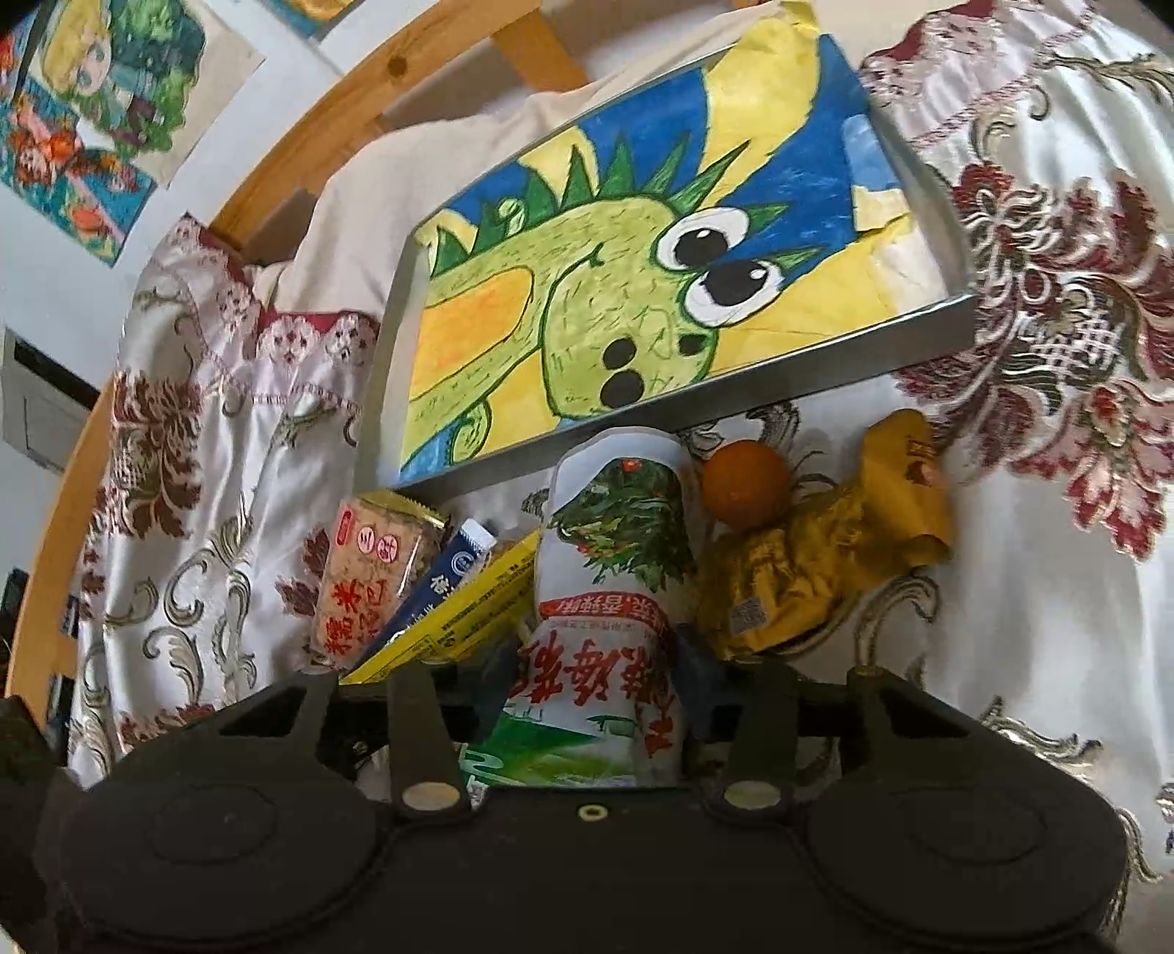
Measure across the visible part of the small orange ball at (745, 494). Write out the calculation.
Actual size: about 3.4 cm
Edge pixels: (745, 439), (745, 530)
Apparent size = 530 - 439 = 91 px
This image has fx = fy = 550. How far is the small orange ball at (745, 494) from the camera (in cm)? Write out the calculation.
Distance = focal length * actual size / apparent size = 550 * 3.4 / 91 = 20.5 cm
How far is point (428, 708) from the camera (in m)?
0.08
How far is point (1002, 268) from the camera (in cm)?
17.2
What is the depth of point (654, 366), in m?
0.26
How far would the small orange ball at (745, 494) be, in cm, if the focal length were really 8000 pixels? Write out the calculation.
Distance = focal length * actual size / apparent size = 8000 * 3.4 / 91 = 298.9 cm
